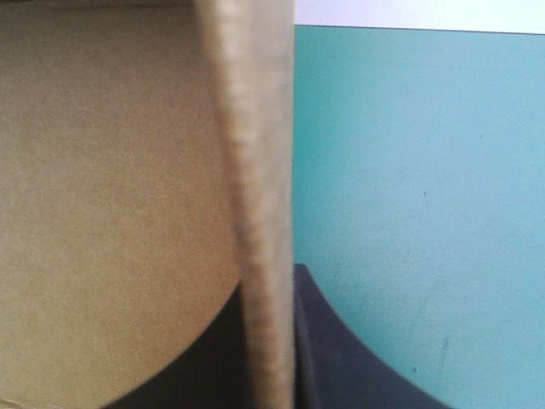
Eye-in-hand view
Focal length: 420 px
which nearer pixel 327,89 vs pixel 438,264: pixel 438,264
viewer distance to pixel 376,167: 18.3 in
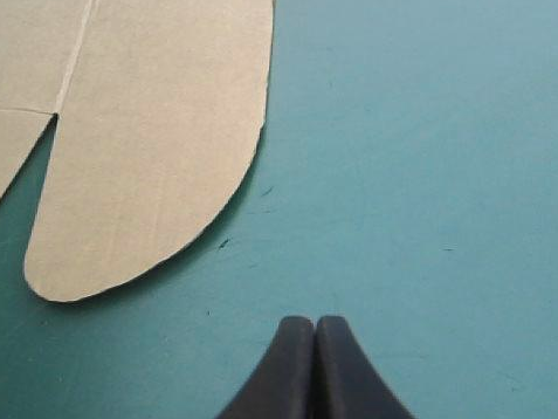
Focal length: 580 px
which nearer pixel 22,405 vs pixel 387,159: pixel 22,405
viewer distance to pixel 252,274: 9.9 in
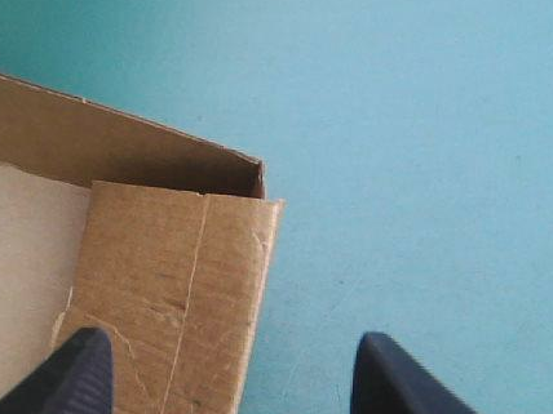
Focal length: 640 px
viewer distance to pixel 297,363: 12.5 in
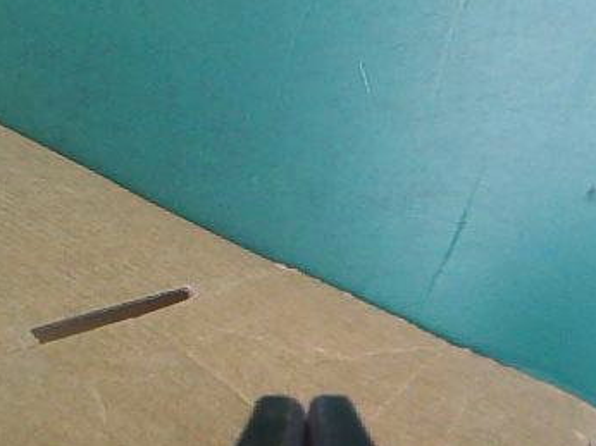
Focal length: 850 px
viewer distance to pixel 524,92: 9.7 in
